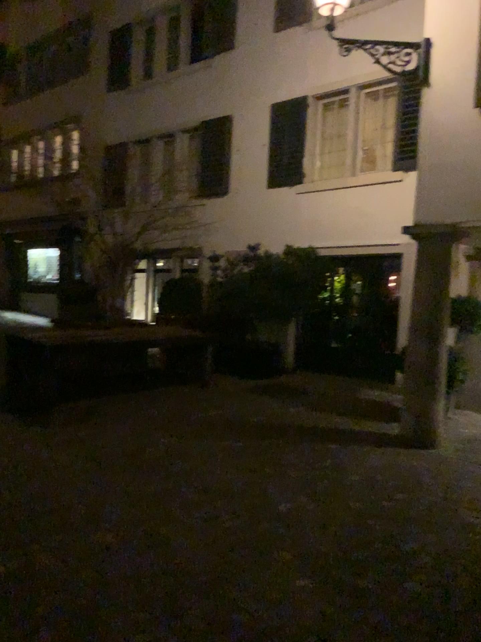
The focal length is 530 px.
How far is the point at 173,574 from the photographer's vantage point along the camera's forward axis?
272 centimetres

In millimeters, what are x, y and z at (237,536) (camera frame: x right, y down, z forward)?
(-9, 1355, 3221)

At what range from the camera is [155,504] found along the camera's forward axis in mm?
3578

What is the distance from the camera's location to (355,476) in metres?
4.36

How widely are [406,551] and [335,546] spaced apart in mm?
413

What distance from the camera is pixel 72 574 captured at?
2635mm

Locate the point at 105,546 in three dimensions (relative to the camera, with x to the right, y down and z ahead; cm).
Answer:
(-74, 129, 293)

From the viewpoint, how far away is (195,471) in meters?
4.24

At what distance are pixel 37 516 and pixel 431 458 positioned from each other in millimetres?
3509

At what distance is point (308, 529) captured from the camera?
3381mm

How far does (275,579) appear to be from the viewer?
9.12ft

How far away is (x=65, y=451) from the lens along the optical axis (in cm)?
442

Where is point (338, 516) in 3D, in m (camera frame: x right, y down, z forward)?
(0.67, 1.37, 3.58)

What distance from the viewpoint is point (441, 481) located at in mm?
4367
